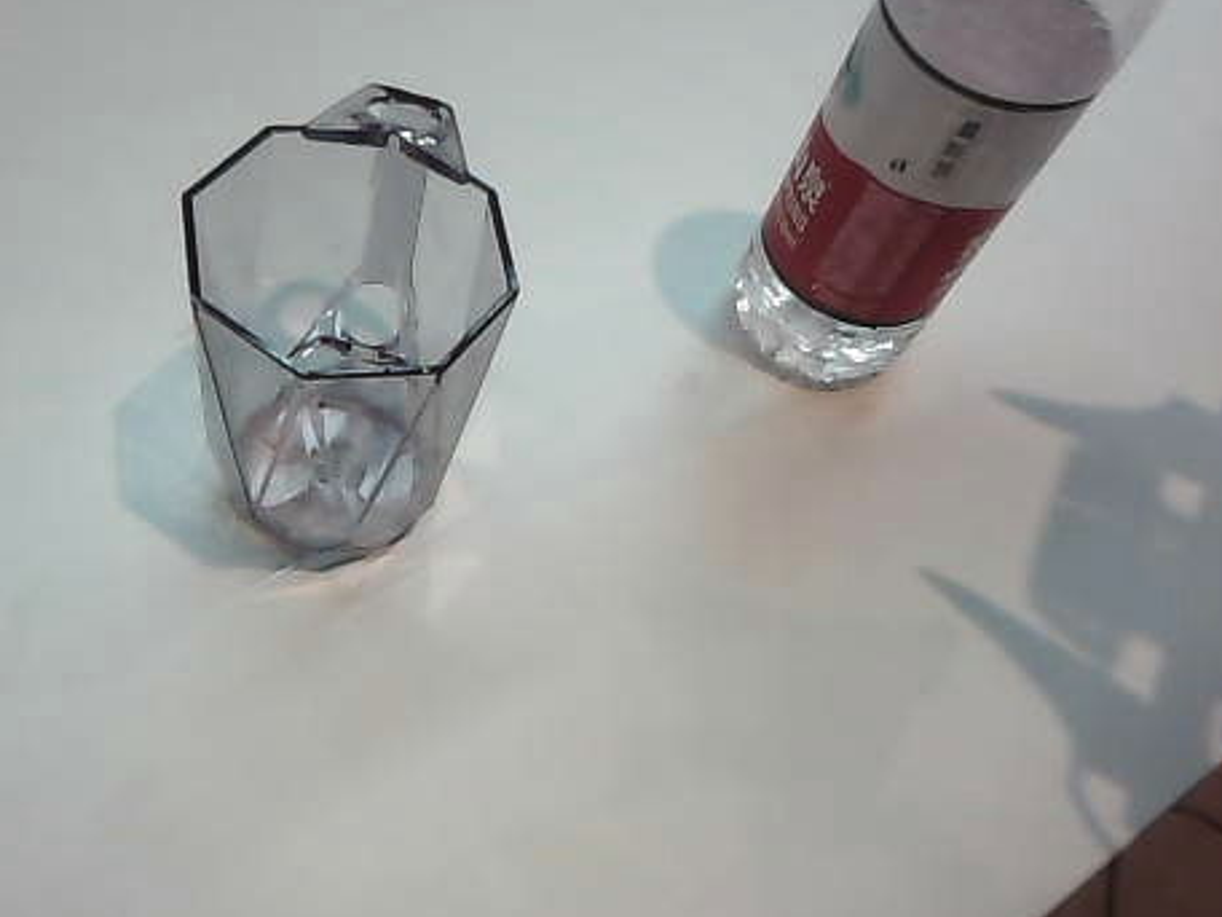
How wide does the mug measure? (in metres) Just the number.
0.076
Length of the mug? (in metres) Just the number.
0.116
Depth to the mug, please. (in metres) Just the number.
0.377
